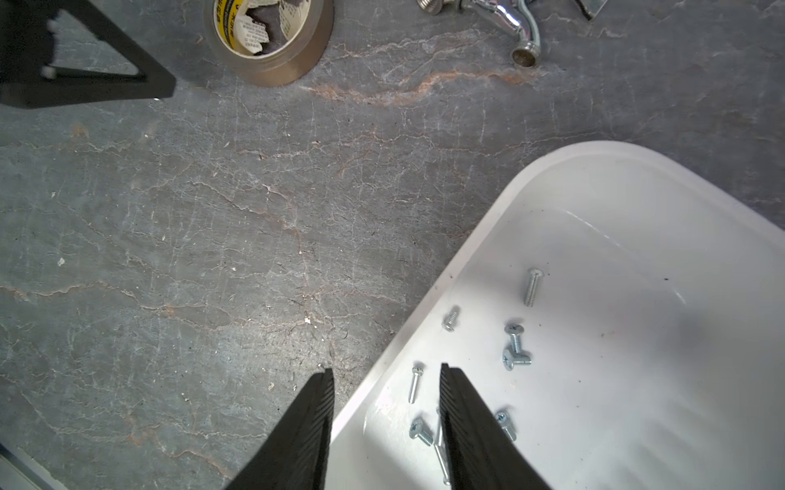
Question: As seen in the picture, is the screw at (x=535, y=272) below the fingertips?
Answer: no

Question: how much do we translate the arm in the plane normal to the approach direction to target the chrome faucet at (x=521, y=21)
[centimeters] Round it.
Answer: right: 9 and up: 12

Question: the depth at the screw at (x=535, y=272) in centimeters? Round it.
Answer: 18

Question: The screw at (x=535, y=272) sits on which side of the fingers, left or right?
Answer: right

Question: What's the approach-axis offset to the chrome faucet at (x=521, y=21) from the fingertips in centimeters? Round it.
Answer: 16

